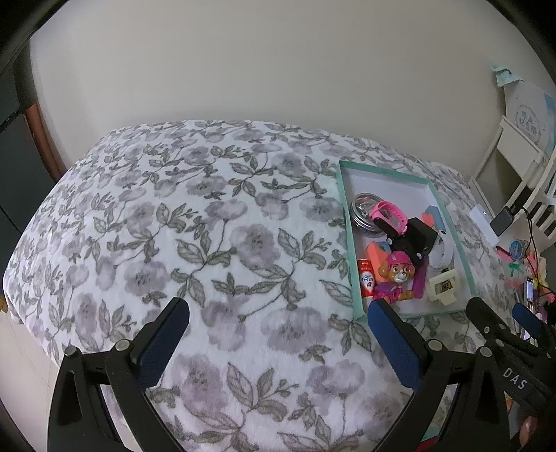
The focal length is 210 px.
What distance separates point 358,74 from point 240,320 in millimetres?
592

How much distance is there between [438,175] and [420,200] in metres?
0.19

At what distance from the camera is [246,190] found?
1.186 ft

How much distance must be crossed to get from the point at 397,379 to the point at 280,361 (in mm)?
150

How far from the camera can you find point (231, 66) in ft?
1.41

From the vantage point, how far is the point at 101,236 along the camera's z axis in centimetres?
28.8

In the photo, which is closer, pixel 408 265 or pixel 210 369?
pixel 210 369

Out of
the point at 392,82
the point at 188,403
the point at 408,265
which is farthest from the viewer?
the point at 392,82

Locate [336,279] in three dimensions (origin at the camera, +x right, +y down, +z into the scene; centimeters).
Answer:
(7.9, 5.3, 27.2)

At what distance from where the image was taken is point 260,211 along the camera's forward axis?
333 millimetres

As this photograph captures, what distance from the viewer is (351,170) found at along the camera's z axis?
0.39m

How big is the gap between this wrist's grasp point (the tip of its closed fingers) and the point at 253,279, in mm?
141

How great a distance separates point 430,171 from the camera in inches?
17.95

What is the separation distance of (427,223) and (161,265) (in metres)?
0.44

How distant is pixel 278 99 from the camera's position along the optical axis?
493 millimetres

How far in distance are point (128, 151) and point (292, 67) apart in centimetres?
49.7

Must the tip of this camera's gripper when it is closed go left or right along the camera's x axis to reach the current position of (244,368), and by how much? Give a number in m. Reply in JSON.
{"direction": "left", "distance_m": 0.035}

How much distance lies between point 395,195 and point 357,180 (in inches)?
3.30

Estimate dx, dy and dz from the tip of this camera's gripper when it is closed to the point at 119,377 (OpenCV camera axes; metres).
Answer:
(-0.051, 0.010, -0.086)

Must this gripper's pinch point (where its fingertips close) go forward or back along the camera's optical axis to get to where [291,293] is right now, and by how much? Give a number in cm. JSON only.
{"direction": "forward", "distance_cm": 12.8}

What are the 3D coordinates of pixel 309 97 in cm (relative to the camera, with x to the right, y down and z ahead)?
(8.8, -37.5, 47.4)

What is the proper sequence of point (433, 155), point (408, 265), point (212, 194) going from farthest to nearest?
point (433, 155), point (212, 194), point (408, 265)

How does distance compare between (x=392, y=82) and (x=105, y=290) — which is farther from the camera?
(x=392, y=82)

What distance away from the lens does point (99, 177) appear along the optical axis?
0.39m

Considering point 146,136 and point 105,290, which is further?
point 146,136

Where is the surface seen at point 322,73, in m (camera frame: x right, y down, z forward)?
(0.117, -0.421, 0.415)

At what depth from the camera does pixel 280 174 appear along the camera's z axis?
0.39 metres
